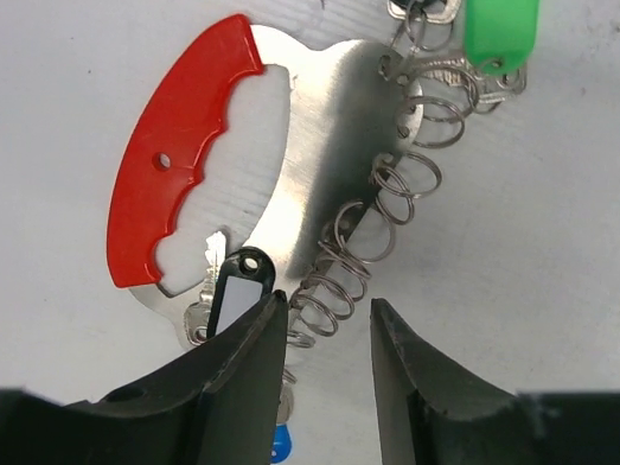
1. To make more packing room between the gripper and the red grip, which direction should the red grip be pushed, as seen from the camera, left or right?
Left.
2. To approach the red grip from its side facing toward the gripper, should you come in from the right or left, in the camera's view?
Right.
